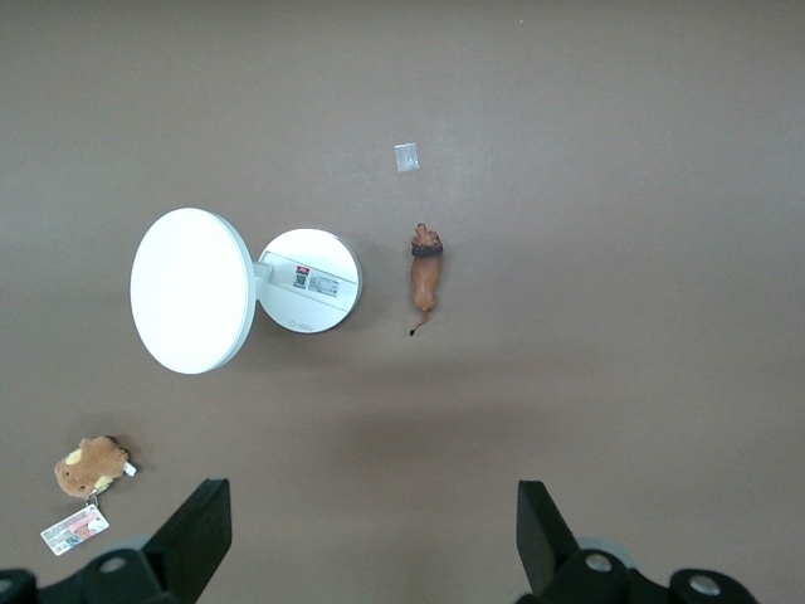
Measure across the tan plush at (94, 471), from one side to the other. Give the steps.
True size: about 5.8 cm
Opposite edges: (75, 451), (108, 485)
Apparent size = sqrt((108 - 75)^2 + (485 - 451)^2) = 47 px
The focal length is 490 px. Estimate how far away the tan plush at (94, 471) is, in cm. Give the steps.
Distance from the camera = focal length * true size / apparent size = 490 * 5.8 / 47 = 60.5 cm
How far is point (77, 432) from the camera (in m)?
0.615
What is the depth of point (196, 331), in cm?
33.8
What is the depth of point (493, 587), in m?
0.615
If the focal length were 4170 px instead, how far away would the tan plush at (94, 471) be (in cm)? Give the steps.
Distance from the camera = focal length * true size / apparent size = 4170 * 5.8 / 47 = 514.6 cm
